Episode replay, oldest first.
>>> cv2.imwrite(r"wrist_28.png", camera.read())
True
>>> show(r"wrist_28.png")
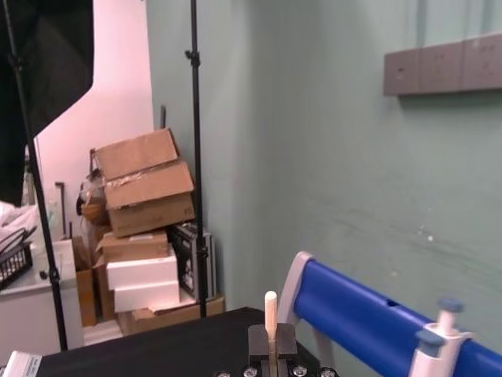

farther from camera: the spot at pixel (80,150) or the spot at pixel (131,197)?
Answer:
The spot at pixel (80,150)
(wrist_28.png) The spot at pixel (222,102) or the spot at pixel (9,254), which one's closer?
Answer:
The spot at pixel (9,254)
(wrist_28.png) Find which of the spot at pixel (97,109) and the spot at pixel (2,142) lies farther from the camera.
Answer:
The spot at pixel (97,109)
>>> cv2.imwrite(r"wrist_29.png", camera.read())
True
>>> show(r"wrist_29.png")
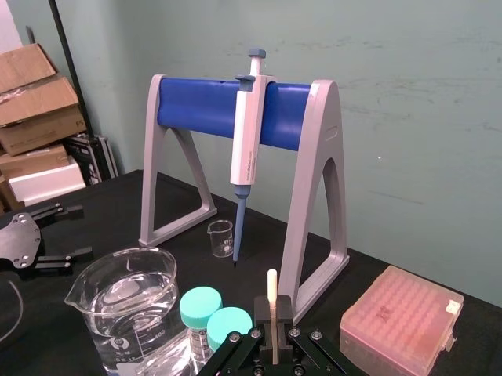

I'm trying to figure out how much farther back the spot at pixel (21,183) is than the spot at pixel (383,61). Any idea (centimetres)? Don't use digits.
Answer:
Eighty-six centimetres
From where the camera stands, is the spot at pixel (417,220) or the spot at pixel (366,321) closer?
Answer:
The spot at pixel (366,321)
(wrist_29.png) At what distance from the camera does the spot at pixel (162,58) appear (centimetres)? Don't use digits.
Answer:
One hundred ten centimetres
